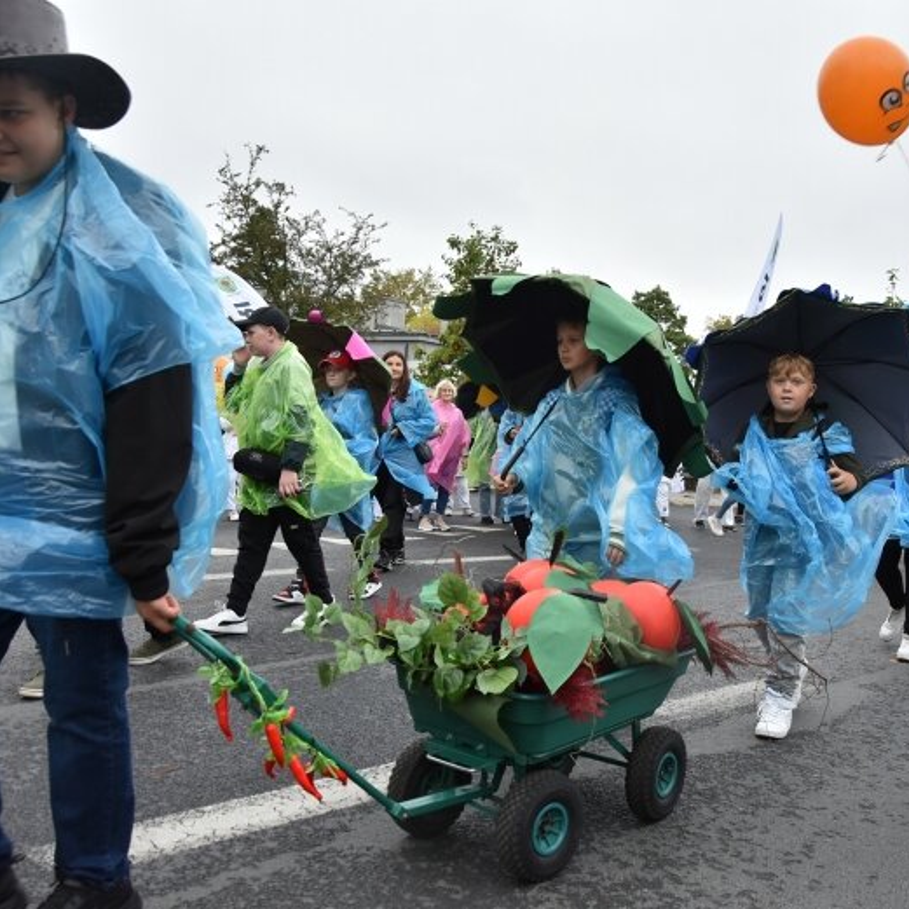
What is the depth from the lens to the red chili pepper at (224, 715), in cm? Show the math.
Edge pixels: (221, 690), (225, 740)
Real size across the line of sight ≈ 11.8 cm
Apparent size = √((225 − 221)² + (740 − 690)²) = 50 px
Focal length ≈ 1040 px
Distance from the camera = focal length × real size / apparent size = 1040 × 11.8 / 50 = 245.4 cm
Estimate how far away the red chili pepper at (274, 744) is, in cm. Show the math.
Edge pixels: (272, 722), (279, 765)
Real size across the line of sight ≈ 10.2 cm
Apparent size = √((279 − 272)² + (765 − 722)²) = 44 px
Distance from the camera = focal length × real size / apparent size = 1040 × 10.2 / 44 = 241.1 cm
